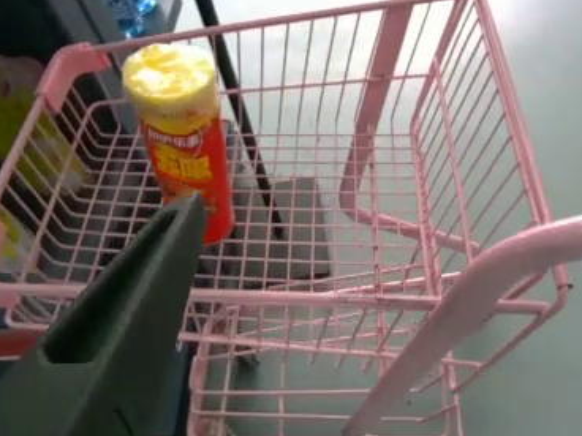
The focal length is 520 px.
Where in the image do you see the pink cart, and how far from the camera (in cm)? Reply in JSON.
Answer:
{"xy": [543, 248], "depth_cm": 23.3}

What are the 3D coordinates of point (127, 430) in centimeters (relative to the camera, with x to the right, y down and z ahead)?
(-2.7, 3.6, 9.0)

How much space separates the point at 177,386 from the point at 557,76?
1.418 metres

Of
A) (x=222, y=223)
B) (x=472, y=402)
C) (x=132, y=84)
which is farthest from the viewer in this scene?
(x=472, y=402)

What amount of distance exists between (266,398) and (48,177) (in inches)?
21.64

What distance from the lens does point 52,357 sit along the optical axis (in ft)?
0.291

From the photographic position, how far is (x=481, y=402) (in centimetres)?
97.5

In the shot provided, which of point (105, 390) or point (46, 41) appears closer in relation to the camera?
point (105, 390)

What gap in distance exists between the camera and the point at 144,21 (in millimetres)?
979

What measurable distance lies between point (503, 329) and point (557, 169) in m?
0.534

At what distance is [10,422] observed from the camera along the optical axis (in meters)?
0.074

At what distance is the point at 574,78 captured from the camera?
153.6 cm

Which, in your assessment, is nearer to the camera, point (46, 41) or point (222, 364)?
point (46, 41)

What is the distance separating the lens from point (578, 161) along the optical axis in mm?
1327

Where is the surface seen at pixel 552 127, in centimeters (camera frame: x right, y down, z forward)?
(76.2, -26.6, 142.5)

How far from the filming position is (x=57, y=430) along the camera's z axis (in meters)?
0.072

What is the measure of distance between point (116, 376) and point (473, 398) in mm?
1030

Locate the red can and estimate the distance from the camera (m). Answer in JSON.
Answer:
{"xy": [184, 135], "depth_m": 0.436}

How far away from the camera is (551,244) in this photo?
231 millimetres
